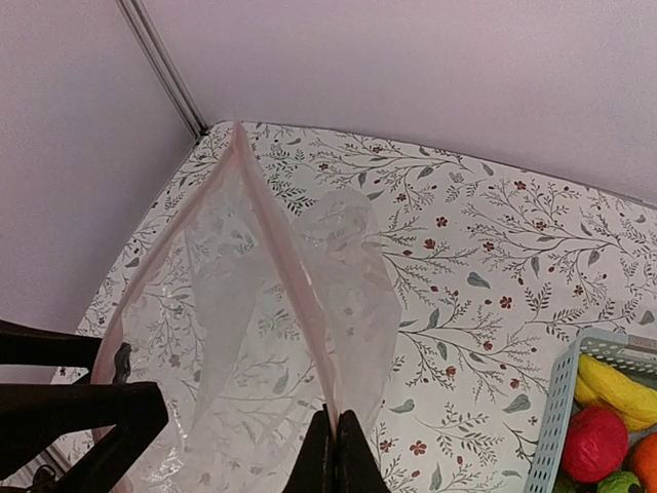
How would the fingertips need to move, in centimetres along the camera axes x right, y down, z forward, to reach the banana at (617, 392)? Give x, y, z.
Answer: [28.7, 9.6, 15.3]
